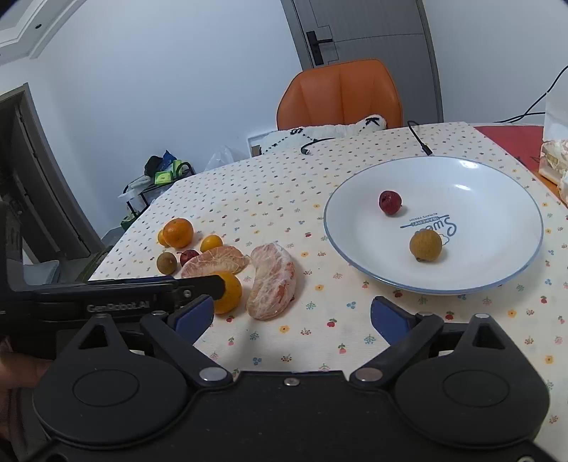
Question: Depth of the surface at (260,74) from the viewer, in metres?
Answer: Depth: 1.51 metres.

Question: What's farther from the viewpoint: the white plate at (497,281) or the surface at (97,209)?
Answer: The surface at (97,209) is further away.

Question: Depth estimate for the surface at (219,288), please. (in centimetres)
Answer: Its depth is about 19 centimetres.

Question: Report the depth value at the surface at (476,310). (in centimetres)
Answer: About 16 centimetres from the camera.

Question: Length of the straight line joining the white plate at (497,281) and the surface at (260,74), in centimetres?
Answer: roughly 178 centimetres

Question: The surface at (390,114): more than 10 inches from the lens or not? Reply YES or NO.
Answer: YES.

